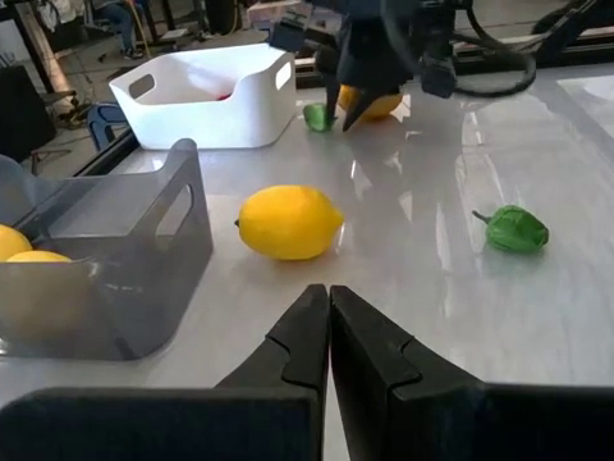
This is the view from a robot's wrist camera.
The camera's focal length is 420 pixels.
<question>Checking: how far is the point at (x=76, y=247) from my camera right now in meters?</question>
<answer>Roughly 0.34 m.</answer>
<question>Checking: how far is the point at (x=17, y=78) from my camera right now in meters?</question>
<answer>Roughly 2.90 m.</answer>
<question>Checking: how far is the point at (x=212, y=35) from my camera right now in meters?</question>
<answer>Roughly 5.07 m.</answer>
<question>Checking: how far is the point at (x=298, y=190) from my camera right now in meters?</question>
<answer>Roughly 0.28 m.</answer>
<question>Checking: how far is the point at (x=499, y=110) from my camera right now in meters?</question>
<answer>Roughly 0.45 m.</answer>
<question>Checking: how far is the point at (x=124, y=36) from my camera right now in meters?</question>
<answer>Roughly 4.55 m.</answer>
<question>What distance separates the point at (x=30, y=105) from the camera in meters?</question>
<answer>Roughly 3.00 m.</answer>
